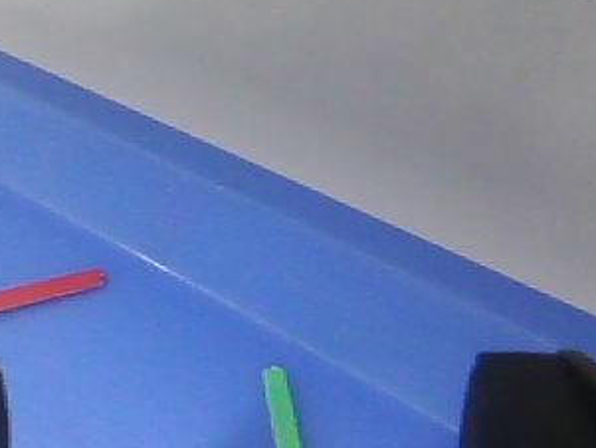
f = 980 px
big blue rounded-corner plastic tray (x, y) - 438,254
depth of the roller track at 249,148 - no roller track in this image
